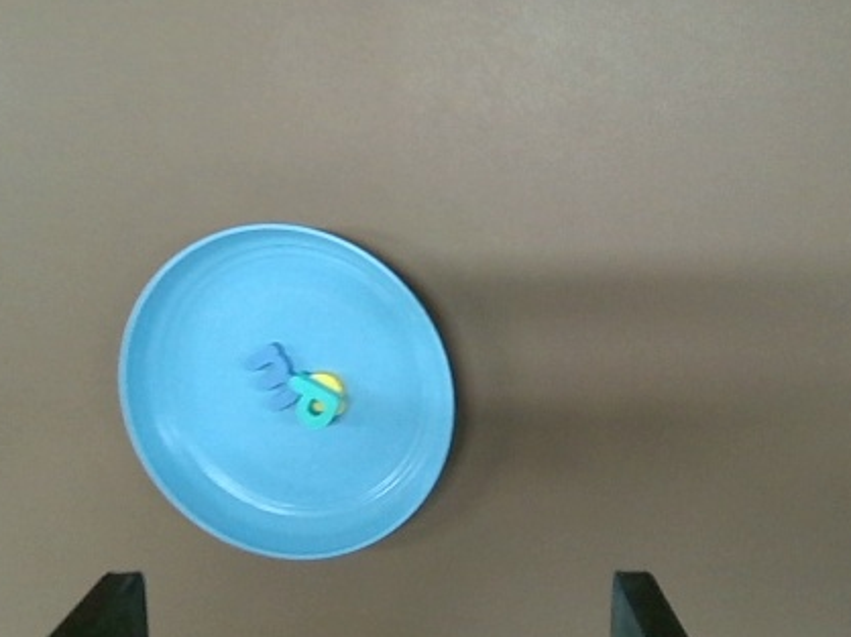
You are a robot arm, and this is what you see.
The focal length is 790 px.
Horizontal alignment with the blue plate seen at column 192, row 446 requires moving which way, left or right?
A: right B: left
B
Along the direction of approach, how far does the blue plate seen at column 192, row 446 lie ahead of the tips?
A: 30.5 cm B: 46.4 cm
A
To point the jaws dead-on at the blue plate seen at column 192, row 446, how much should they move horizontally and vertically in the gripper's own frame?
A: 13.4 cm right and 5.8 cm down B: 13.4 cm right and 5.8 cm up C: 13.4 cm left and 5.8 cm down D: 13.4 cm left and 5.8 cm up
C
